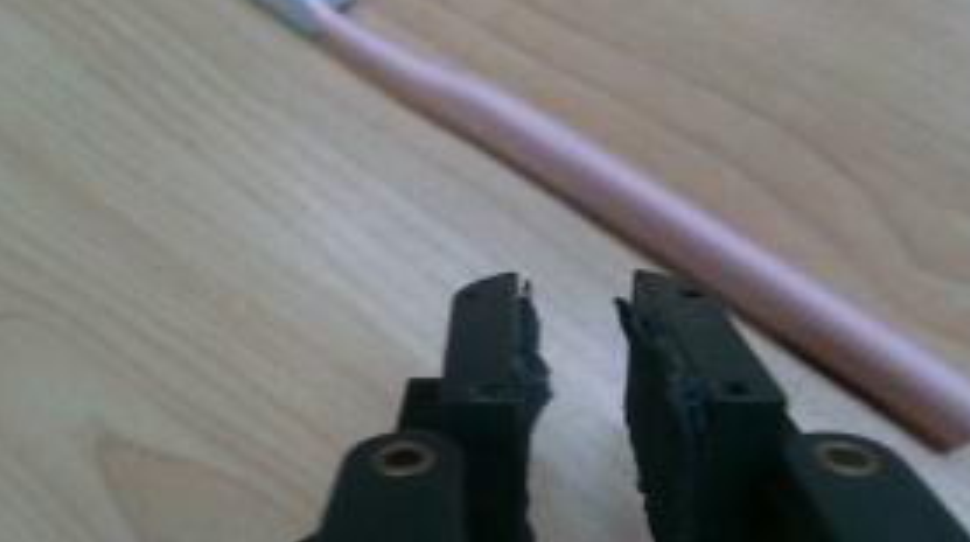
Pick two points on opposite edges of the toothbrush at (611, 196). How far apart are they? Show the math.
Physical size ≈ 1.4 cm
Endpoints: (596, 220), (633, 164)
Size in pixels = √((633 - 596)² + (220 - 164)²) = 67 px
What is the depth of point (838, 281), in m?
0.144
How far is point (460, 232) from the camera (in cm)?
15.8
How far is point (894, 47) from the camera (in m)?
0.165
